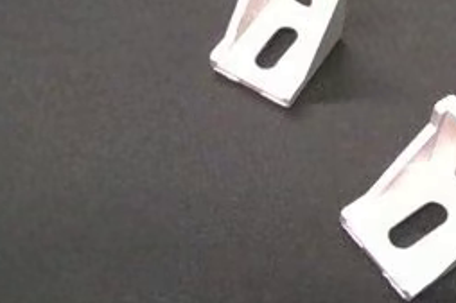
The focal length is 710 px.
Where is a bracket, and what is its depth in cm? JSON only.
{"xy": [284, 27], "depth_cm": 26.8}
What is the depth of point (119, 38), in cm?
28.0
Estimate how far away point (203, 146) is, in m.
0.254
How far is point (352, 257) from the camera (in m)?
0.231
